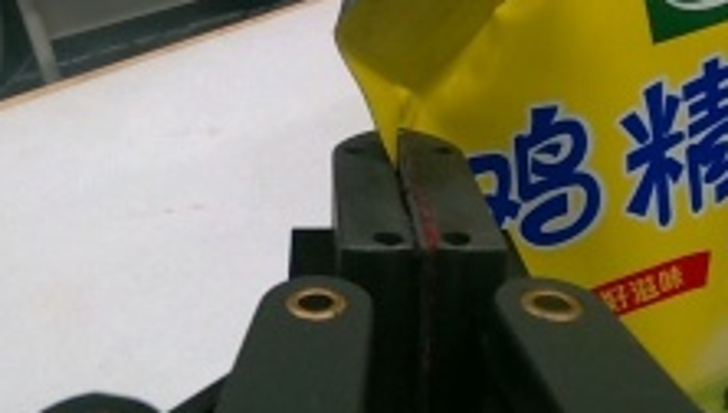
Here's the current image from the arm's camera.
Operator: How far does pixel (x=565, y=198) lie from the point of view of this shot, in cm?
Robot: 10.2 centimeters from the camera.
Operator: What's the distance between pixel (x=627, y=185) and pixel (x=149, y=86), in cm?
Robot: They're about 39.1 centimeters apart.
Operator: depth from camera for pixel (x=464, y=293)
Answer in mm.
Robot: Approximately 80 millimeters.
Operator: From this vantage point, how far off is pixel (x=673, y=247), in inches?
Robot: Depth: 4.2 inches.
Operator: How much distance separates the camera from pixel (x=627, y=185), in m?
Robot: Pixel (x=627, y=185) sits about 0.102 meters away.
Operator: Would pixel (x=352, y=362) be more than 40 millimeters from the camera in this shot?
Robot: Yes.
